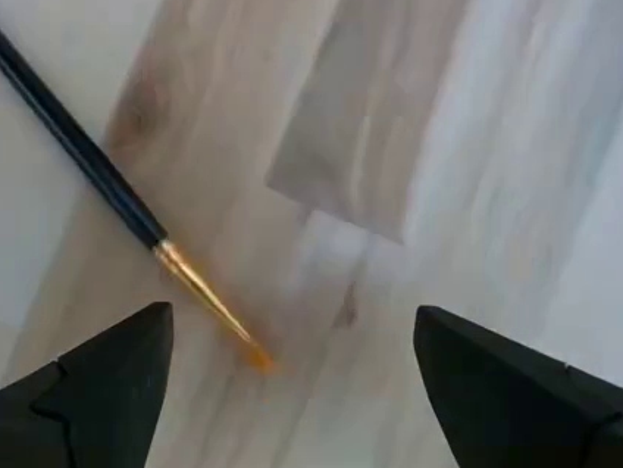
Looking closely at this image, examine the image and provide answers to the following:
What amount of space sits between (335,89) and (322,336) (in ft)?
0.22

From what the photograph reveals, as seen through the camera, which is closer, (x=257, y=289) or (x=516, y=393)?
(x=516, y=393)

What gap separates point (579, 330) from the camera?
146mm

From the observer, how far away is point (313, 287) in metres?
0.13

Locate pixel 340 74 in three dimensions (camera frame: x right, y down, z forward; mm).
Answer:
(7, -43, 132)

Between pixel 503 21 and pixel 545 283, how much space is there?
0.245ft

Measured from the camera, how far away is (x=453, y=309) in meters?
0.14

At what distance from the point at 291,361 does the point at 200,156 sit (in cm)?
6.0

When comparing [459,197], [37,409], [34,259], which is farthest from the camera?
[459,197]

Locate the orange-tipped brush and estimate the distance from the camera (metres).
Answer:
[96,167], 0.118 metres

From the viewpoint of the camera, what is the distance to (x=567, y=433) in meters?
0.07

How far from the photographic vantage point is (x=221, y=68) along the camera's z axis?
0.12 metres

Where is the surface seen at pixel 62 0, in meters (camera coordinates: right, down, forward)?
(-0.065, -0.061, 0.117)

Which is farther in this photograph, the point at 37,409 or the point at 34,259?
the point at 34,259

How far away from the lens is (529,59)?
144 mm

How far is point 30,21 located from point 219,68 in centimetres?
5.0

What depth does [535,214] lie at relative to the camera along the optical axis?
144 millimetres

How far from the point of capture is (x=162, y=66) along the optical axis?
122 millimetres
